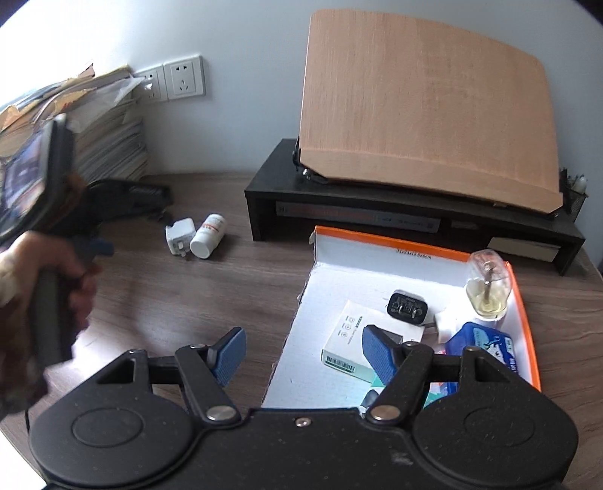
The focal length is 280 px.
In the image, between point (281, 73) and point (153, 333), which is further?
point (281, 73)

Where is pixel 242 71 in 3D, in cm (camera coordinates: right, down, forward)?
(-10.3, -33.3, 39.5)

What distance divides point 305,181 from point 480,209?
0.212 metres

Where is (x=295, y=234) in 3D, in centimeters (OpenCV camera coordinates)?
(-0.9, -3.9, 36.9)

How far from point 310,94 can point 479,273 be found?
28.2 cm

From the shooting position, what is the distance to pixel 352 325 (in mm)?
230

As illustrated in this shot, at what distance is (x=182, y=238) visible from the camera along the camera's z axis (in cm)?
33.3

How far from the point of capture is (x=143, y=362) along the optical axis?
75 mm

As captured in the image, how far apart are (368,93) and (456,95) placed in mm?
120

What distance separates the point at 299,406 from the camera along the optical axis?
205 millimetres

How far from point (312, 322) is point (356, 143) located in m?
0.212

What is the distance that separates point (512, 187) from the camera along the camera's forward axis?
272 mm

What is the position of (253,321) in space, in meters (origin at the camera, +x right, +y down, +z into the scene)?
(-0.048, 0.057, 0.271)

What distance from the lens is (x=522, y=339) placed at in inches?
7.56

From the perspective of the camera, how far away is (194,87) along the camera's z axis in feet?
1.376

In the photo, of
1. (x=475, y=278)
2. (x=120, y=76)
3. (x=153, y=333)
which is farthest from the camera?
(x=120, y=76)

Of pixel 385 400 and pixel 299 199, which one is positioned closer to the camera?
pixel 385 400

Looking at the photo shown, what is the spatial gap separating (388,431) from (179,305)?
281mm

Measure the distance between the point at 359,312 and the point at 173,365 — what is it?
183 millimetres

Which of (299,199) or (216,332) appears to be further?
(299,199)

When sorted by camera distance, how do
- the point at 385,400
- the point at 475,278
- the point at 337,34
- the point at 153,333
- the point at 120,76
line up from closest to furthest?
the point at 385,400
the point at 475,278
the point at 153,333
the point at 337,34
the point at 120,76

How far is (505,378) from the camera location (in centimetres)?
6.3

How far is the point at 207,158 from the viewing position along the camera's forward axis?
0.522m
